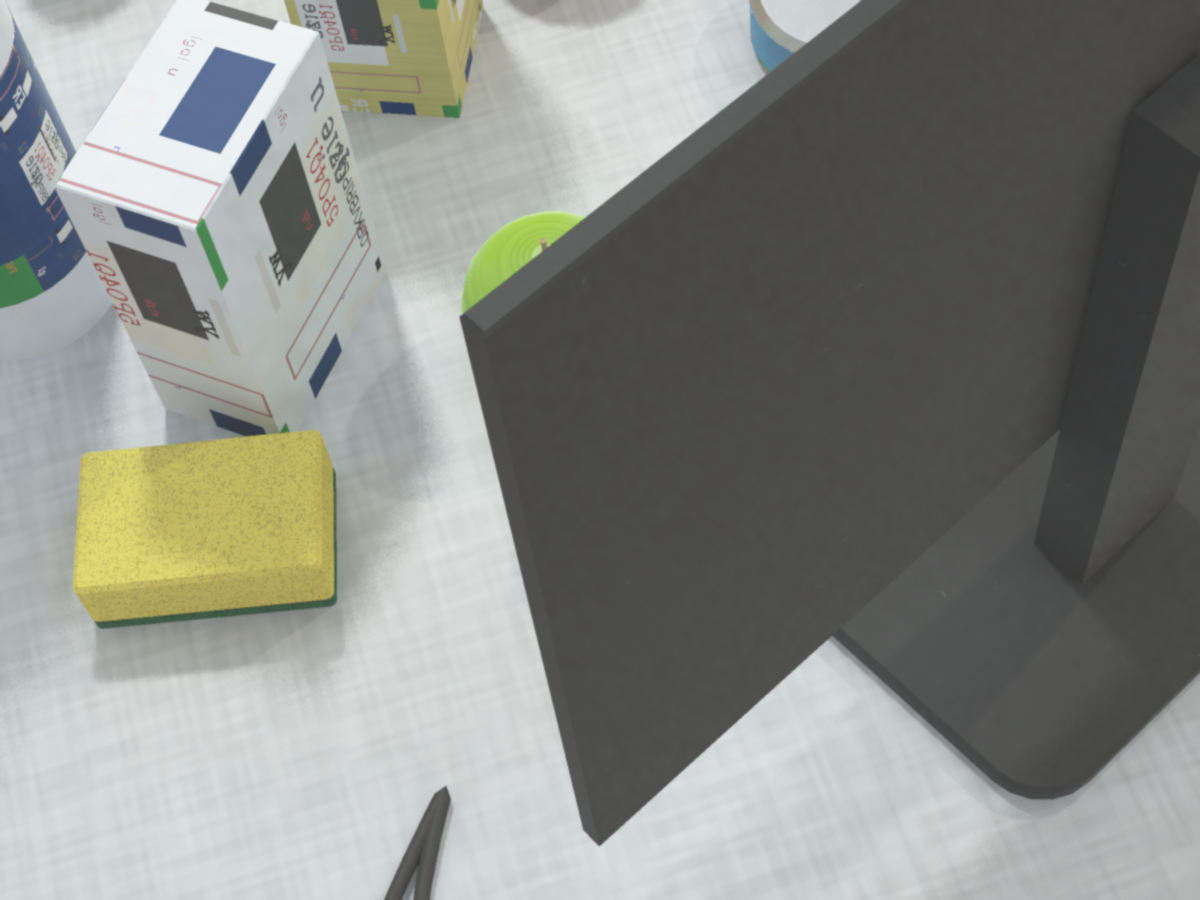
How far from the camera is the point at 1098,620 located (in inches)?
31.89

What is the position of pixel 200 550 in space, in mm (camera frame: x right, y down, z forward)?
(-158, 40, 826)

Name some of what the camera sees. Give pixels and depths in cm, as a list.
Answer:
- box (228,217): 76.9 cm

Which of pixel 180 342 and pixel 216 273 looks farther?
pixel 180 342

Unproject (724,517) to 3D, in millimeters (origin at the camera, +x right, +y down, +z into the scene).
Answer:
(34, 19, 579)

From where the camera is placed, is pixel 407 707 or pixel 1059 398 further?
pixel 407 707

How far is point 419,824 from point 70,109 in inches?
15.93

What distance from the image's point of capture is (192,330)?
2.698ft

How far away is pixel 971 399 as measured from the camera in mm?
664

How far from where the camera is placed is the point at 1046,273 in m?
0.637

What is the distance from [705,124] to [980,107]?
10.7cm

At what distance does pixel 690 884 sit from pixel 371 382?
262 millimetres

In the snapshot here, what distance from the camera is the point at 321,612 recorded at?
84.8cm

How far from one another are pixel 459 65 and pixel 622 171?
0.091m

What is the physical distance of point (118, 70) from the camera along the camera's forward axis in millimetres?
1000

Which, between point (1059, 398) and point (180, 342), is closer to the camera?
point (1059, 398)

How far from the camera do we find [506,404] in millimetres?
447

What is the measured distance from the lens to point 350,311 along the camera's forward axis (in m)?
0.905
